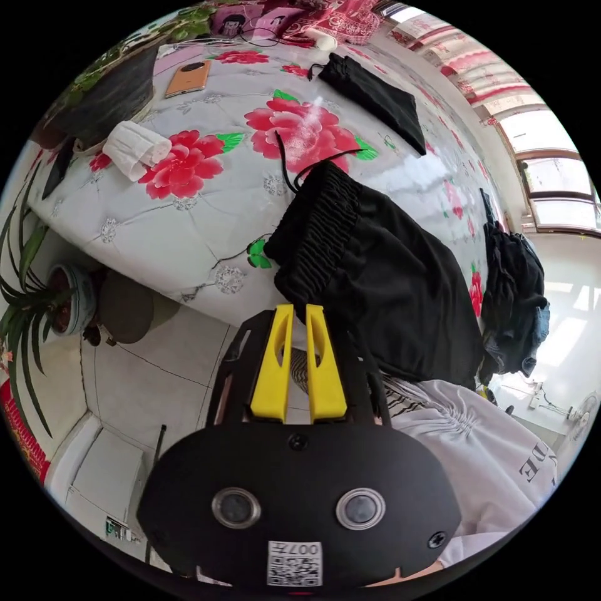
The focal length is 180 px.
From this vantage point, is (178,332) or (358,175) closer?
(358,175)

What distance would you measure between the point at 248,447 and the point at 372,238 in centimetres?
26.8

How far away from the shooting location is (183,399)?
984mm

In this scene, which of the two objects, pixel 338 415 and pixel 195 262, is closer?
pixel 338 415

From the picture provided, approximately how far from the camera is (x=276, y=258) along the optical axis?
0.754 ft

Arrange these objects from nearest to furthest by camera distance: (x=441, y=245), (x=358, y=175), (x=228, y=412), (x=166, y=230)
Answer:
(x=228, y=412), (x=166, y=230), (x=358, y=175), (x=441, y=245)

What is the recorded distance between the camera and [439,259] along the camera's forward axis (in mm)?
354

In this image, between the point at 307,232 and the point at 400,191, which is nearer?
the point at 307,232

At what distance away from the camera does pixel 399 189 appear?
0.323 metres

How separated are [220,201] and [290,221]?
0.105 meters

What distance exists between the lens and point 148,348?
2.922ft

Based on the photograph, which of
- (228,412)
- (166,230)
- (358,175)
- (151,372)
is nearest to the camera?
(228,412)

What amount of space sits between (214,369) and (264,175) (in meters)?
1.145

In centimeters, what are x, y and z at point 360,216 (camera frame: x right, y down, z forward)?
(8.1, -12.4, 21.8)

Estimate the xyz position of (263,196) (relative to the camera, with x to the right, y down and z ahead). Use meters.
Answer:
(-0.057, -0.162, 0.227)

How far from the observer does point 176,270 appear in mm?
195

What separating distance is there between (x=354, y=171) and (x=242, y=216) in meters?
0.237

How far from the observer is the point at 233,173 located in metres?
0.207

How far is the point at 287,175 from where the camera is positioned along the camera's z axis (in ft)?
0.776

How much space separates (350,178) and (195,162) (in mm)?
233

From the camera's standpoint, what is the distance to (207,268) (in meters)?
0.209

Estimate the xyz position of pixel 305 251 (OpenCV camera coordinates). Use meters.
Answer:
(0.003, -0.061, 0.193)

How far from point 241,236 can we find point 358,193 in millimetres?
172
